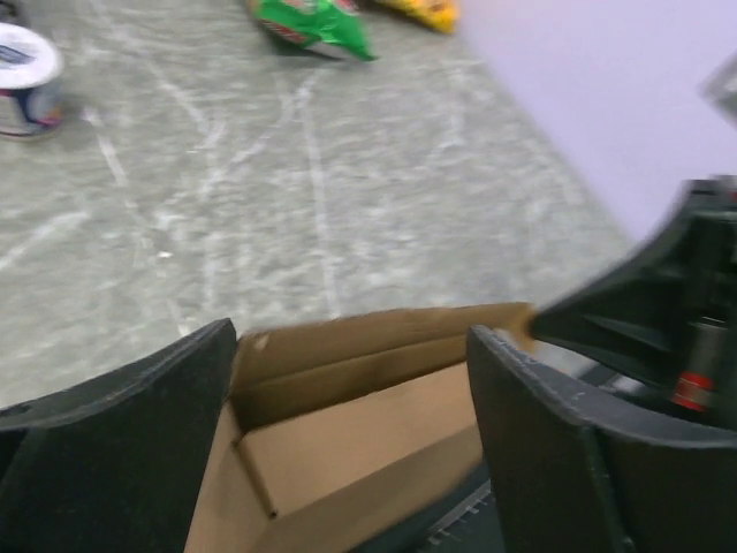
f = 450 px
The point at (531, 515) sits 91 mm from the camera.
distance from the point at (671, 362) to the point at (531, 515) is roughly 182 mm
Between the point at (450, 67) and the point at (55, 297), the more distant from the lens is the point at (450, 67).
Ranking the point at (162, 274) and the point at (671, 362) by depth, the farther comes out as the point at (162, 274).
